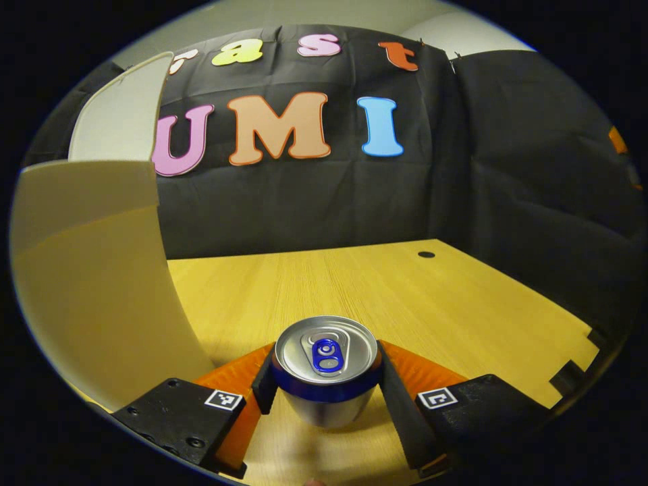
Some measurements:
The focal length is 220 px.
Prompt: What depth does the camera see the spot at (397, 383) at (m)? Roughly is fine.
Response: 0.08 m.

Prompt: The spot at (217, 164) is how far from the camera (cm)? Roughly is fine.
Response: 62 cm.

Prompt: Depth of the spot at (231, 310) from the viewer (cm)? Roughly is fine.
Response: 37 cm.

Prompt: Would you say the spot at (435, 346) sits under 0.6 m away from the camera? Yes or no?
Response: Yes.

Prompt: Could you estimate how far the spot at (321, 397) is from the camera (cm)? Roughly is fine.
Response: 9 cm.

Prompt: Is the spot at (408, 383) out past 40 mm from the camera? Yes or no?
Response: Yes.

